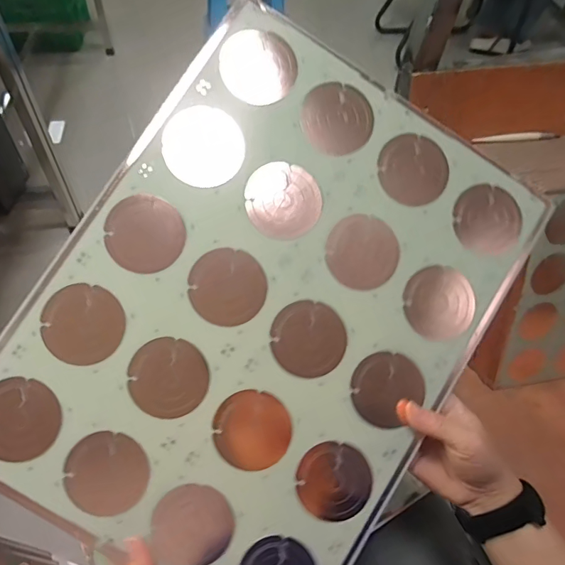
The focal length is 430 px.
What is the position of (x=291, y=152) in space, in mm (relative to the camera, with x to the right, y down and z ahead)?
(5, -108, 385)

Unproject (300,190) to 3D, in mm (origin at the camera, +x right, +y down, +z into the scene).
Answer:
(13, -75, 379)

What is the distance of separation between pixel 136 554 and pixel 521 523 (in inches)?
12.22

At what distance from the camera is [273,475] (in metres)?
0.330

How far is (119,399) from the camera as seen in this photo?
0.324 meters

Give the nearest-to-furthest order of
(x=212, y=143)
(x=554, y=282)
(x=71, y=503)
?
(x=71, y=503), (x=212, y=143), (x=554, y=282)

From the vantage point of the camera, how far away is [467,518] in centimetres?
36.6

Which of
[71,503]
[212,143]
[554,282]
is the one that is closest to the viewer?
[71,503]

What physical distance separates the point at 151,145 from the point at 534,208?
33.7 centimetres

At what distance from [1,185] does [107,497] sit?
1130 mm

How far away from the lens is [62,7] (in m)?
1.958

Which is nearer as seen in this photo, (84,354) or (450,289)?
(84,354)

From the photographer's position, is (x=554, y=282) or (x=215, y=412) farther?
(x=554, y=282)

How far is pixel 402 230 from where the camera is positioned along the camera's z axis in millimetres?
383

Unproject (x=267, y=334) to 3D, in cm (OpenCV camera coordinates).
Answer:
(-1.4, 4.5, 35.2)

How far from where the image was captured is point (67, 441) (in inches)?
12.26

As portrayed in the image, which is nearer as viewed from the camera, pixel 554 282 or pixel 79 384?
pixel 79 384

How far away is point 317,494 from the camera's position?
0.331 meters

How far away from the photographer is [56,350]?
1.061 ft

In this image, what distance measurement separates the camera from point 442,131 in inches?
15.87

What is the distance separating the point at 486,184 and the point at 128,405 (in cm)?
35.8

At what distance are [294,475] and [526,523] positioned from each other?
0.642 feet

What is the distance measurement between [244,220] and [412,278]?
152 millimetres
